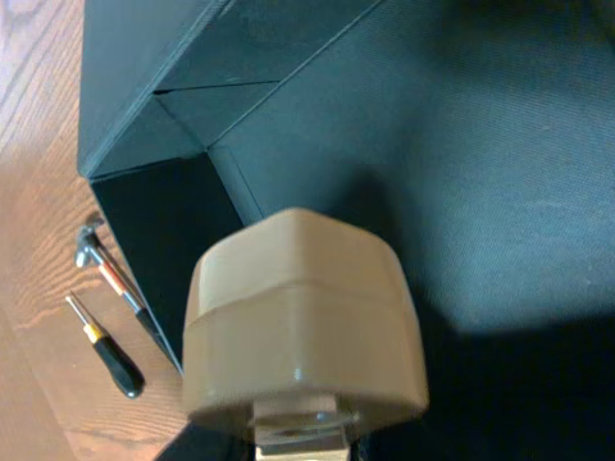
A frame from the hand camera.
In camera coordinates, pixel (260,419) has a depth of 0.07 meters.
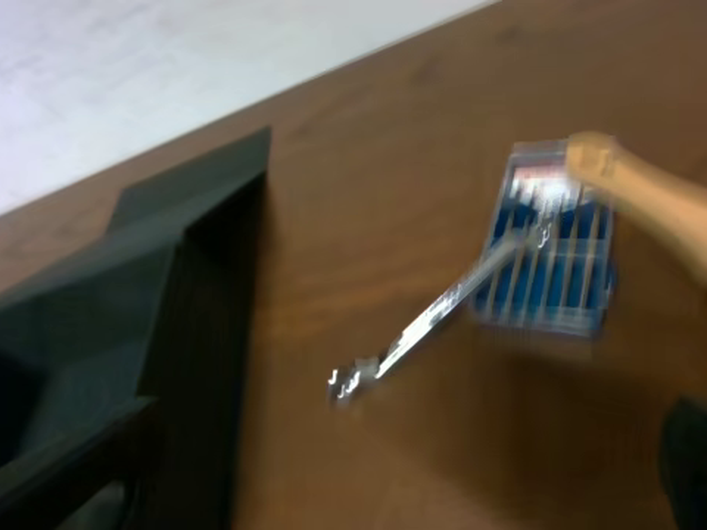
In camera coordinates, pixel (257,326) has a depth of 0.35 meters.
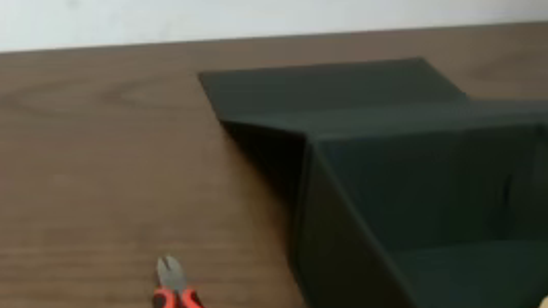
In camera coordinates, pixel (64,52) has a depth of 0.58 meters.
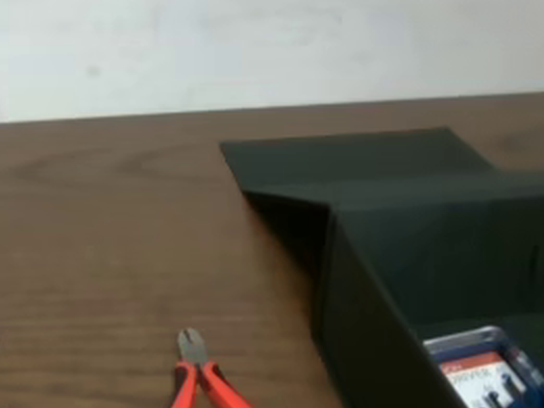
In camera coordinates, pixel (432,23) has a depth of 0.63 meters.
